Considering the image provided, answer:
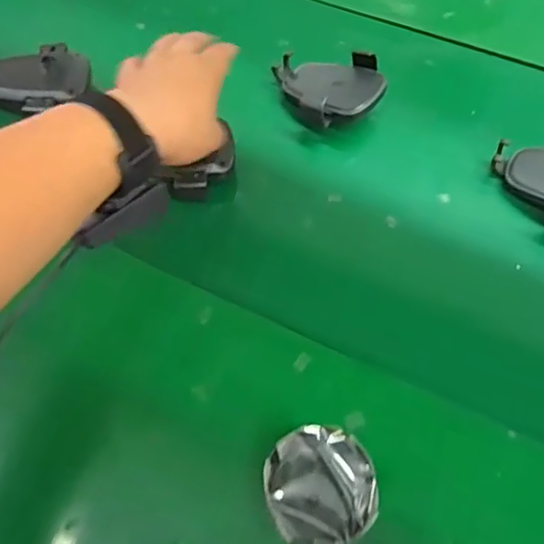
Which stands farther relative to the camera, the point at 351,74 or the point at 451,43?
the point at 451,43

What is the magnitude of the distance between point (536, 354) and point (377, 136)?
0.245 metres

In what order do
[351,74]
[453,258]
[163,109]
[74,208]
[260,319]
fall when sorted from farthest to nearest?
[351,74] → [453,258] → [260,319] → [163,109] → [74,208]

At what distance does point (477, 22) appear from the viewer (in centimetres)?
65.0

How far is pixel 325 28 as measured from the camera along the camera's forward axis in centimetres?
64.5

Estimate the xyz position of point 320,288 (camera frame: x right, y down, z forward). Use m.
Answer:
(0.042, 0.012, 0.499)

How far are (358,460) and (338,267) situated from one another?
18.0 centimetres

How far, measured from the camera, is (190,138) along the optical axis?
40.4 centimetres

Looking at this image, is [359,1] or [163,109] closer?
[163,109]

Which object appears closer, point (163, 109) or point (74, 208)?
point (74, 208)

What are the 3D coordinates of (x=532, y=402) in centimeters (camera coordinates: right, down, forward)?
(20.7, 10.1, 47.6)

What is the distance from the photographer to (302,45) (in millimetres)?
633

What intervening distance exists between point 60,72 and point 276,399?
15.03 inches

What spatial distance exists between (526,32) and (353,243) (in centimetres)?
36.3

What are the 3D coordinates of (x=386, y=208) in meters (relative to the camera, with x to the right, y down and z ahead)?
(0.103, -0.059, 0.518)

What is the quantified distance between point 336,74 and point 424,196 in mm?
155

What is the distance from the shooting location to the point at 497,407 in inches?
18.59

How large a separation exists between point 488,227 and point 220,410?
282mm

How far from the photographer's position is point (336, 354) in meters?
0.446

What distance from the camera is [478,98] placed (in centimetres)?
59.5

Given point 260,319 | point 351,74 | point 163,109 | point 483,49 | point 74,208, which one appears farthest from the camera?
point 483,49

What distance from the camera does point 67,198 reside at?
12.56 inches

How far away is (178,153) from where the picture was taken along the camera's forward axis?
1.312 ft
